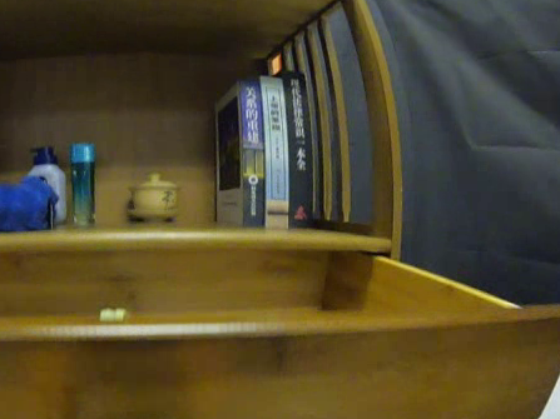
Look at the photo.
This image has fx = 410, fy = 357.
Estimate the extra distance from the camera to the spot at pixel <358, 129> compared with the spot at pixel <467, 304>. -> 78.2 cm
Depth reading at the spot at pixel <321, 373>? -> 12.9 cm
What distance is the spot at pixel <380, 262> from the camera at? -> 38.3 cm
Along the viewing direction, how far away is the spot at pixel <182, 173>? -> 66.5 cm
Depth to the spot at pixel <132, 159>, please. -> 63.4 cm
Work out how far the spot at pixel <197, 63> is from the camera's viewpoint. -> 68.2 cm
